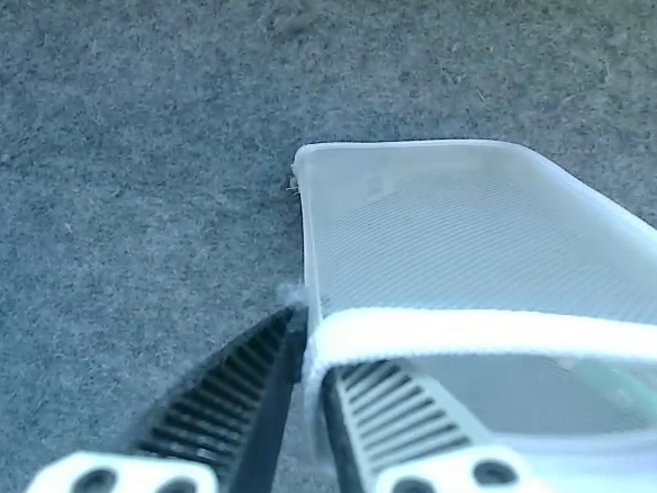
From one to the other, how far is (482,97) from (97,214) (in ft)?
0.763

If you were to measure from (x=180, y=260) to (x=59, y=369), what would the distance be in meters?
0.086

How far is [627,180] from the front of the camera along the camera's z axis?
11.62 inches

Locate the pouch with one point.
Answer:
(447, 227)

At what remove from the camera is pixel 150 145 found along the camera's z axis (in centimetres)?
29.3

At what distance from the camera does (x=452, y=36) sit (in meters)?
0.307

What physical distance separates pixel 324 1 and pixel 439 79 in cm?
8.5

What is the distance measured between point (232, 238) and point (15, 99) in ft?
0.504

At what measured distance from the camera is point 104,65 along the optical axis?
300 millimetres

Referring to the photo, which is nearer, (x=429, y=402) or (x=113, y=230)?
(x=429, y=402)

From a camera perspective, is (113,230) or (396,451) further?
(113,230)

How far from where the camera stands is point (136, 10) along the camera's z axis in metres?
0.306

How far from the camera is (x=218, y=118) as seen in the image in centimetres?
29.6

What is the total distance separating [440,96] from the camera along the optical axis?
0.988ft

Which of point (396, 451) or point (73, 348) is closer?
point (396, 451)

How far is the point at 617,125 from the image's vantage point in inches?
11.81

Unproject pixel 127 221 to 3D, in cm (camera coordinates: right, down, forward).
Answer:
(-11.3, -1.4, 28.6)

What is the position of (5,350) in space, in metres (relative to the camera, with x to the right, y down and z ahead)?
(-0.175, 0.056, 0.274)
